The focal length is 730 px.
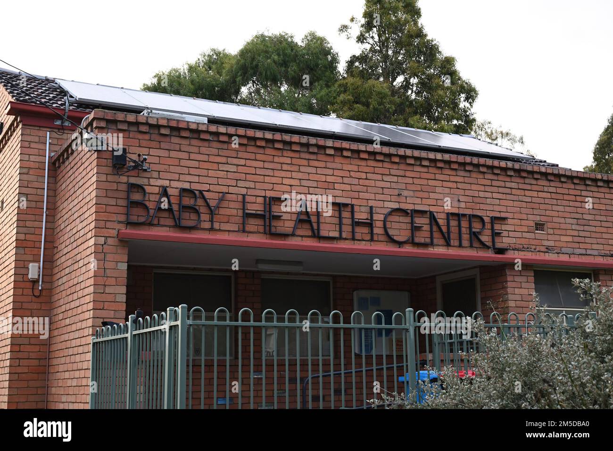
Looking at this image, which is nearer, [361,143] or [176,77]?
[361,143]

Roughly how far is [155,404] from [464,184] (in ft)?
21.6

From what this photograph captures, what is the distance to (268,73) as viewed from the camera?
31109 mm

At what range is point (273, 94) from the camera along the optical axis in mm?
30641

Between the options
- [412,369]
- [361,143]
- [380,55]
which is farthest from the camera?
[380,55]

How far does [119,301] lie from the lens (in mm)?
8867

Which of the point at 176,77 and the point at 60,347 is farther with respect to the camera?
the point at 176,77

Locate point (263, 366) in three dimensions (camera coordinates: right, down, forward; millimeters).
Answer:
(-390, 1289, 6707)

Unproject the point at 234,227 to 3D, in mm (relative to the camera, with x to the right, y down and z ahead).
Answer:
(-960, 31, 9734)

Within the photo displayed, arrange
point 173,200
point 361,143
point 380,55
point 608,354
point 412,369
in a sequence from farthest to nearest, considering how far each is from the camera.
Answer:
point 380,55 → point 361,143 → point 173,200 → point 412,369 → point 608,354

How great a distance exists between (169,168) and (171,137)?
430 mm

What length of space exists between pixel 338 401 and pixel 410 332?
5030 millimetres

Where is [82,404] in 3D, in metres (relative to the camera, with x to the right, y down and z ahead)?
(-2.64, 2.11, 8.65)

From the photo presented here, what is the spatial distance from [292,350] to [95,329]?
446 cm

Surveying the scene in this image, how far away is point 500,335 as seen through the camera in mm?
8258

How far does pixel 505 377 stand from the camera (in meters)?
5.79

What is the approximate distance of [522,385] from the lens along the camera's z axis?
18.7 feet

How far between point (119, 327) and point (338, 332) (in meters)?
5.88

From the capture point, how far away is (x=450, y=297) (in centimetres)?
1268

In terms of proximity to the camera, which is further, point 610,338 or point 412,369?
point 412,369

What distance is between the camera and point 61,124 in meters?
10.7

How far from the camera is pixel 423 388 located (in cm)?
692

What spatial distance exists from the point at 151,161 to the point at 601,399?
6.21 m
